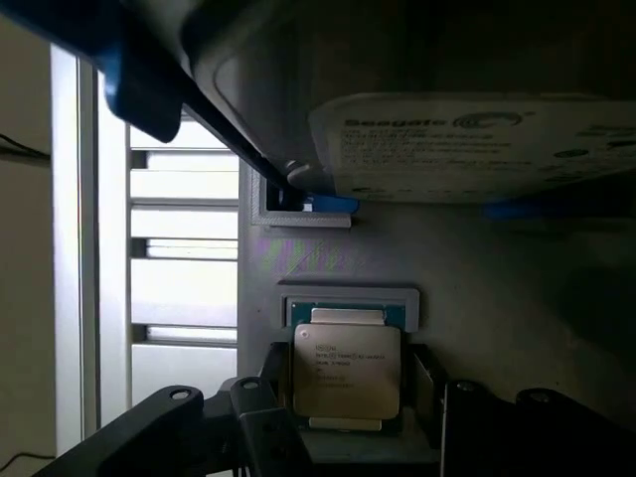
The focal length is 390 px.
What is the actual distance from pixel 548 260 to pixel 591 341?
0.123 feet

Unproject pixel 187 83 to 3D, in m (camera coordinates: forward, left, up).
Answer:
(0.045, 0.015, 0.019)

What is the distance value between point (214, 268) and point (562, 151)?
0.14 m

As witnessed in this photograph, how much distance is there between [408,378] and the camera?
148 mm

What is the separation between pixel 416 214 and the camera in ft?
0.52

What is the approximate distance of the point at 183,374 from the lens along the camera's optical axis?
175mm

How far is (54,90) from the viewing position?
16.8 centimetres

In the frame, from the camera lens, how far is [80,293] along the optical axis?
0.570 feet

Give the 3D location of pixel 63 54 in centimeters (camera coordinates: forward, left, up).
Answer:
(16.8, 11.0, 8.2)

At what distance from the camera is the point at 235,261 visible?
6.73 inches

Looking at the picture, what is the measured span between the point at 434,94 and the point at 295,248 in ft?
0.41

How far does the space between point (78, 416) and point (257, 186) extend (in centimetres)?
14.2

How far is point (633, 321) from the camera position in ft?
0.51

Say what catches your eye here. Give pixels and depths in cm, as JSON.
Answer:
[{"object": "grey plastic holder", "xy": [410, 310], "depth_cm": 14.9}, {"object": "cpu", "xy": [347, 371], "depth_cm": 14.7}]

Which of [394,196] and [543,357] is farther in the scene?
[543,357]

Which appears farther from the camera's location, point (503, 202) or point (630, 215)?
point (503, 202)

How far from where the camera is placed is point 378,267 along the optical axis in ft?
0.53
